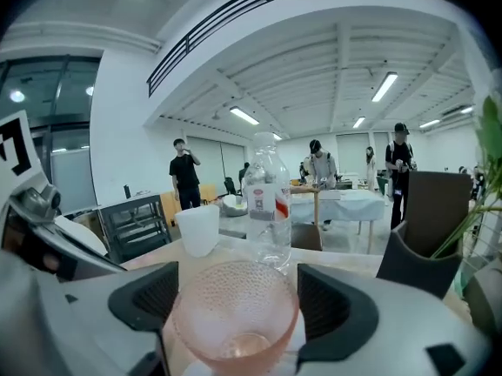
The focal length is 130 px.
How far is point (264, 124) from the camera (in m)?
3.92
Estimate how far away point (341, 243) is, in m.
1.53
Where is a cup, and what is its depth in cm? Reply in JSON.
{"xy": [197, 224], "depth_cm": 28.5}
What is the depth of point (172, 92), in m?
1.63
